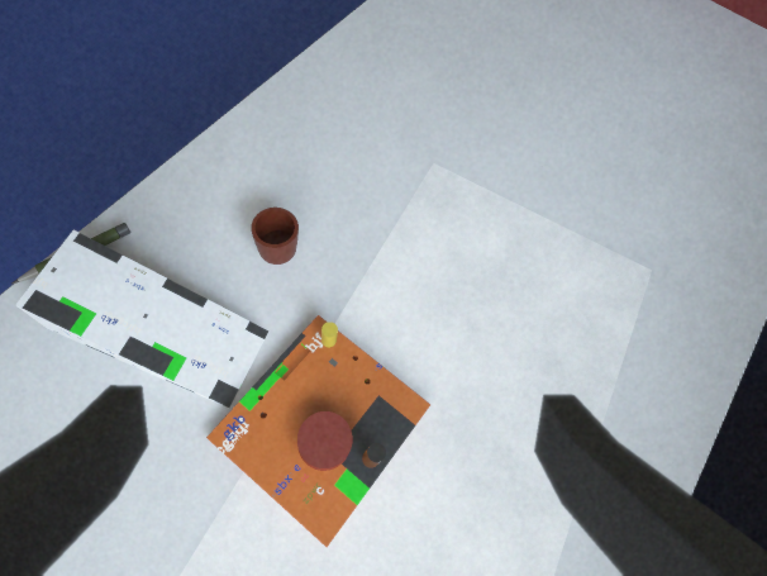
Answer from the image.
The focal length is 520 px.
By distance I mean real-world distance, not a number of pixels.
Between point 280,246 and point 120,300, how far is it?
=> ~13.3 cm.
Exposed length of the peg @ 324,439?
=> ~1.8 cm.
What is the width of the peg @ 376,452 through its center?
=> ~1.3 cm.
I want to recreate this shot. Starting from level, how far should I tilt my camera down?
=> ~65 degrees.
